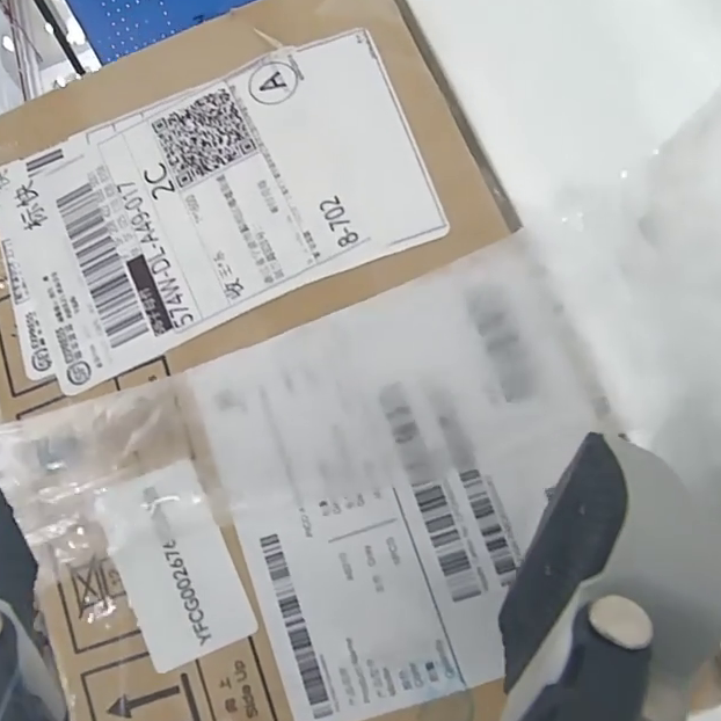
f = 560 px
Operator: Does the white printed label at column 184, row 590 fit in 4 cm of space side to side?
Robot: yes
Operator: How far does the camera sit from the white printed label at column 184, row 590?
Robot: around 0.146 m
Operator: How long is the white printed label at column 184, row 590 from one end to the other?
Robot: around 0.048 m
